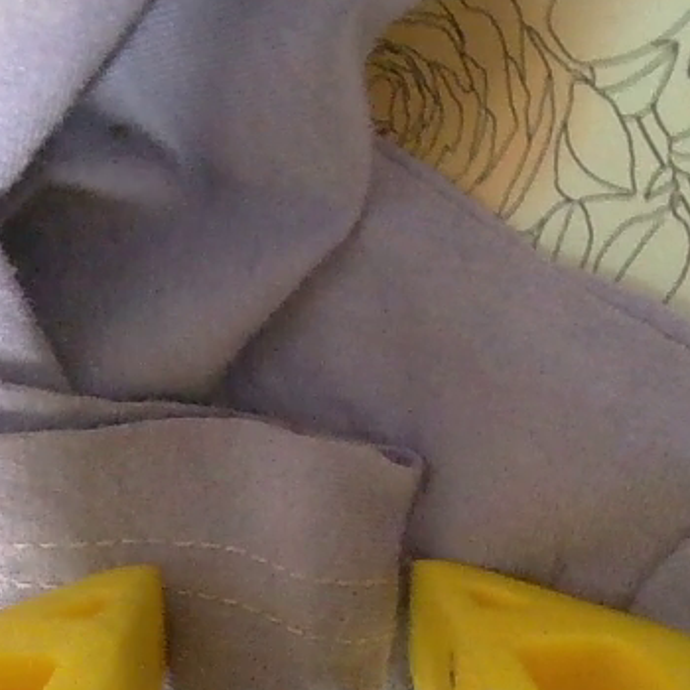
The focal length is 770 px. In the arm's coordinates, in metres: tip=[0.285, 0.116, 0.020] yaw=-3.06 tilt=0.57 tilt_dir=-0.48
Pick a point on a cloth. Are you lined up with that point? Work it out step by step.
Cloth: pixel (28, 198)
Spot straight below the gripper: (287, 598)
Gap right in the picture ≈ -0.027 m
Gap up in the picture ≈ 0.049 m
Picture right, in the arm's axes = (cos(yaw), sin(yaw)) = (cos(-3.06), sin(-3.06)) = (-0.997, -0.082)
Picture up, in the arm's axes = (-sin(yaw), cos(yaw)) = (0.082, -0.997)
Move = gap right * picture right + gap up * picture up = -0.027 * (-0.997, -0.082) + 0.049 * (0.082, -0.997) = (0.031, -0.047) m
Goal = tip + move = (0.285, 0.116) + (0.031, -0.047) = (0.316, 0.069) m
Length of the move = sqrt(0.031^2 + (-0.047)^2) = 0.056 m
Lined up (within 0.02 m)? 0.056 >= 0.02, so no
